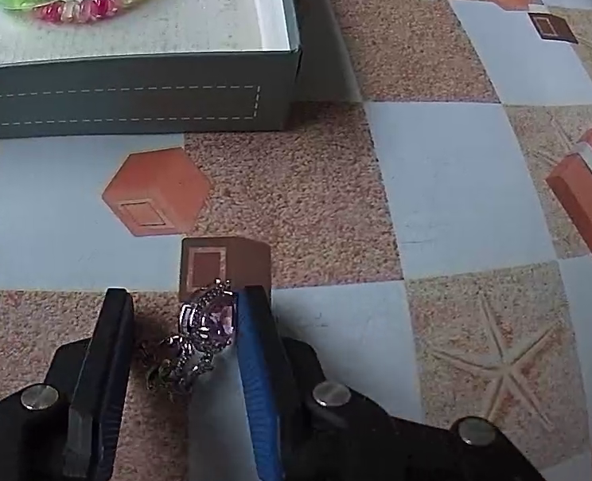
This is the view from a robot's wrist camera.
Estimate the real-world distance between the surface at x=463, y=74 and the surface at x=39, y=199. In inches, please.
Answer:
Looks like 6.6 inches.
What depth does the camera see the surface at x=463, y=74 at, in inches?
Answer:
The surface at x=463, y=74 sits about 7.3 inches away.
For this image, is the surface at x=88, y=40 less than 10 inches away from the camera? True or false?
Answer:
true
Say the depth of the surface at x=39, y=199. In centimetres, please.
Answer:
Somewhere near 13.5 centimetres.
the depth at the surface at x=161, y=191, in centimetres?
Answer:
I'd say 14.3 centimetres.
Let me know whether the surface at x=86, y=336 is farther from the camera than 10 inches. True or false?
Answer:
false
